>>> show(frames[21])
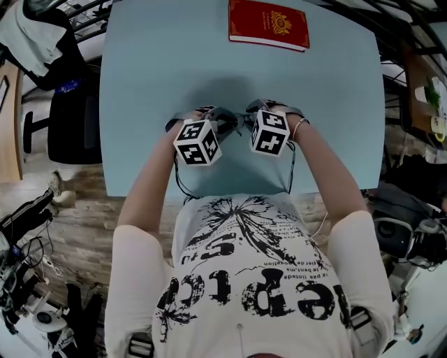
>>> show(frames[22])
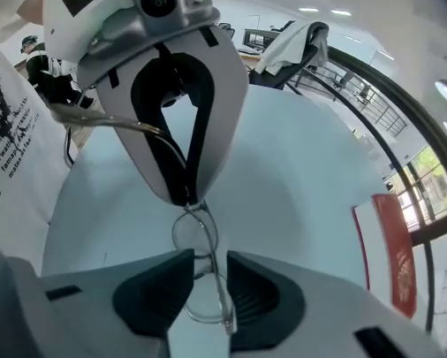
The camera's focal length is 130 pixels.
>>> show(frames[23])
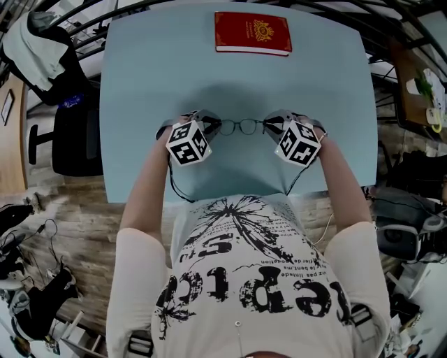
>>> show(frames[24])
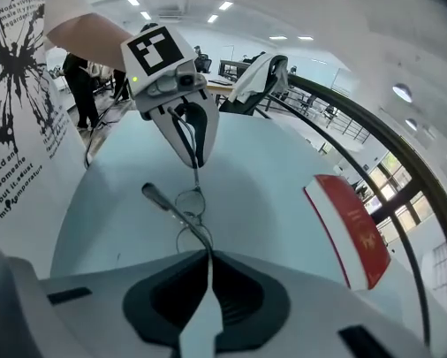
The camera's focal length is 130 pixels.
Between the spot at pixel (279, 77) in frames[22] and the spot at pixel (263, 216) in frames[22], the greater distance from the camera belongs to the spot at pixel (279, 77) in frames[22].
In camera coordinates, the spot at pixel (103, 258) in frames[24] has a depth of 13.3 centimetres.
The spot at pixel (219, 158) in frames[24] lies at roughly 34.2 centimetres from the camera.
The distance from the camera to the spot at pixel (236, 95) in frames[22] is 8.9 centimetres.
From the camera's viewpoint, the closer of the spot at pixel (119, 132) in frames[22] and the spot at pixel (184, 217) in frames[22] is the spot at pixel (119, 132) in frames[22].
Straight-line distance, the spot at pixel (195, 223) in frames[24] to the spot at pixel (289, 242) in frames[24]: 17.7 centimetres.
